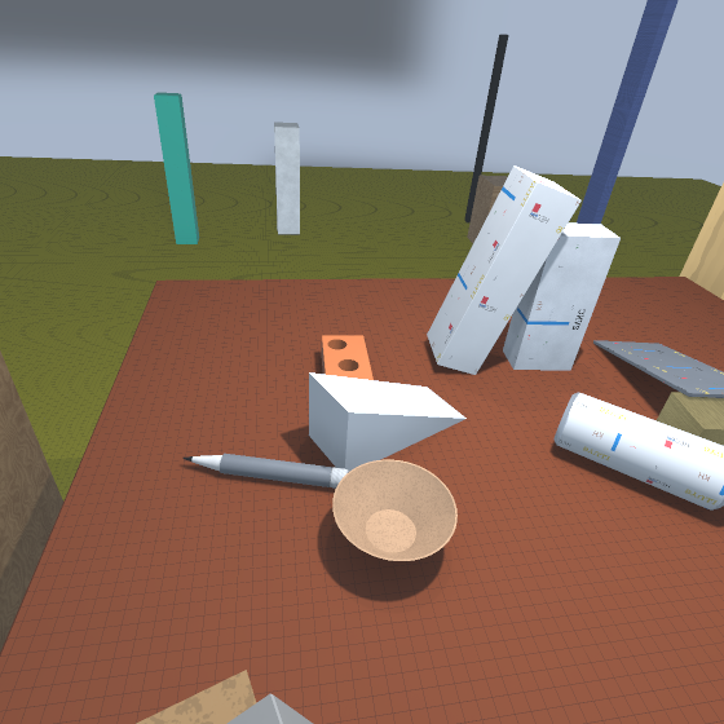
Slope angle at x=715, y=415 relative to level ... 0°
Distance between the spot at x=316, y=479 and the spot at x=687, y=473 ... 29.7 cm
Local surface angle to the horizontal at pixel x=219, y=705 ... 0°
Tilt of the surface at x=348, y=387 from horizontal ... 26°
